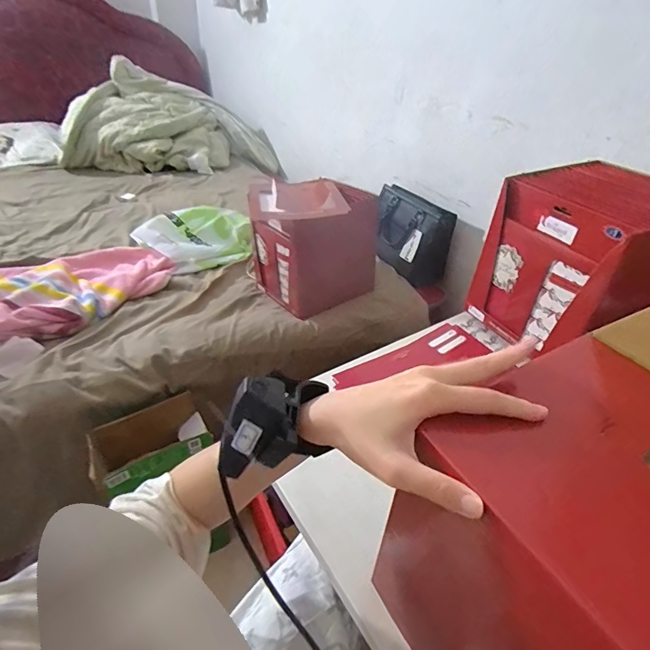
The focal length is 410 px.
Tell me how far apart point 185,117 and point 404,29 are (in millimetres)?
1009

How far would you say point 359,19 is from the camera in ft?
4.013

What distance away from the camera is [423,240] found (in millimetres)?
1095

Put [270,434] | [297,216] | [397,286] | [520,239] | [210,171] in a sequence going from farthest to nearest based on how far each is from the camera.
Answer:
[210,171]
[397,286]
[297,216]
[520,239]
[270,434]

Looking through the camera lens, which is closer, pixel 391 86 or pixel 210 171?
pixel 391 86

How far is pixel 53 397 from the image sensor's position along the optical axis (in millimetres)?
705

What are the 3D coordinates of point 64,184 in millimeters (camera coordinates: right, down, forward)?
(-1005, -543, 1601)

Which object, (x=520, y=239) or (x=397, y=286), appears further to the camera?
(x=397, y=286)

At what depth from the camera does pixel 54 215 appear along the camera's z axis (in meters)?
1.364

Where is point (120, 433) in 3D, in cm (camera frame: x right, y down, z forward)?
(-37.8, 20.1, 76.6)

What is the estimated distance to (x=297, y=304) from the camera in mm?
986

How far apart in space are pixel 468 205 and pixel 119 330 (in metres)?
0.903

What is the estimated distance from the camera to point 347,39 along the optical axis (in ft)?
4.279

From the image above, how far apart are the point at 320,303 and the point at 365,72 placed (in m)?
0.769

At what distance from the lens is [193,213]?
4.011 feet

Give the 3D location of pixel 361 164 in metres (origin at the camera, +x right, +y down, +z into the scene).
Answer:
(0.126, -0.554, 1.429)

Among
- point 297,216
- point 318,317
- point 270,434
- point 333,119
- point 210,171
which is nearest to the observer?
point 270,434

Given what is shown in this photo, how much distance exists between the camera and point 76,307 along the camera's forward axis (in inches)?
34.86

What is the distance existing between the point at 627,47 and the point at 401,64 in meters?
0.566

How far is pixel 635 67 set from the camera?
712 millimetres

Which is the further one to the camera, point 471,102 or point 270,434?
point 471,102

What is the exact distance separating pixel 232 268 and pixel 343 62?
2.661ft

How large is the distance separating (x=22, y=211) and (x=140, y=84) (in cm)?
81.6
